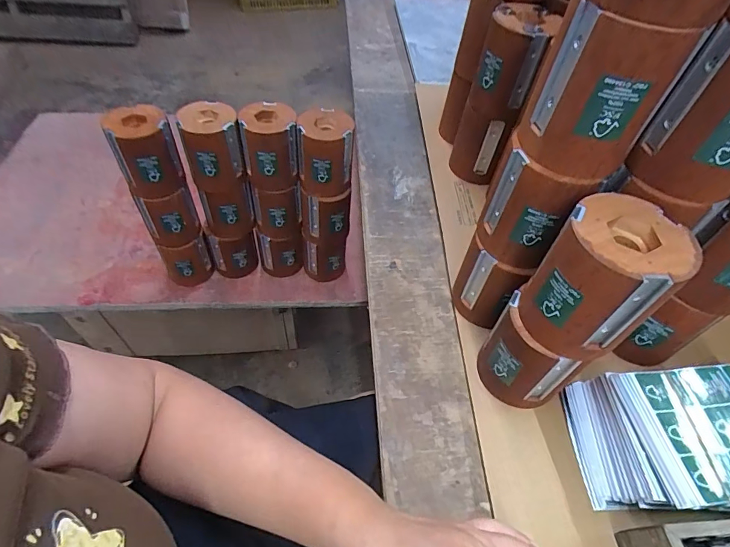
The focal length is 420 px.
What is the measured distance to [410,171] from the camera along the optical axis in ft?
2.053

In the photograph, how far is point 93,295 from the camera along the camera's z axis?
0.741 metres

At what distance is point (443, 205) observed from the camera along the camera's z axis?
1.906 feet

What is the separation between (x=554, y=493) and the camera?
358mm

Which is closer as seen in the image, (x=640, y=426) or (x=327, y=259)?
(x=640, y=426)

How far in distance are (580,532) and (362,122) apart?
2.009 ft

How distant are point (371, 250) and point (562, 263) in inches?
10.55

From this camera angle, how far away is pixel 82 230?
83.3 cm

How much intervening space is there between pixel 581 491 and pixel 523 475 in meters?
0.049

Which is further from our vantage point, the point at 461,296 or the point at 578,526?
the point at 461,296

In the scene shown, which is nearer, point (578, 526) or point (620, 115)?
point (620, 115)

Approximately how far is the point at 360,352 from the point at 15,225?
831 millimetres

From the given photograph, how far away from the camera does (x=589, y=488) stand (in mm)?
357

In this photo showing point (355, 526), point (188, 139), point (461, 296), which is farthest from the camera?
point (188, 139)

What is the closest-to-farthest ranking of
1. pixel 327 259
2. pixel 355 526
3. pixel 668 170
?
pixel 355 526, pixel 668 170, pixel 327 259

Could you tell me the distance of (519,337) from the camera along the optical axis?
33.9 cm

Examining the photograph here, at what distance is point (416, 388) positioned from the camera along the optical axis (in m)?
0.415

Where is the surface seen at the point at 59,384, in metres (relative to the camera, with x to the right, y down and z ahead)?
(-0.169, 0.062, 0.231)

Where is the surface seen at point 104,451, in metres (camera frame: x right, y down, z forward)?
(-0.159, 0.109, 0.255)

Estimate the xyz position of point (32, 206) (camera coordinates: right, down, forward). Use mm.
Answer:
(-713, -143, 893)

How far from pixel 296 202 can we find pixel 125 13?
225.9 cm

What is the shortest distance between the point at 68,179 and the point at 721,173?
1109 mm

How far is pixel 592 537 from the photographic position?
0.338 metres
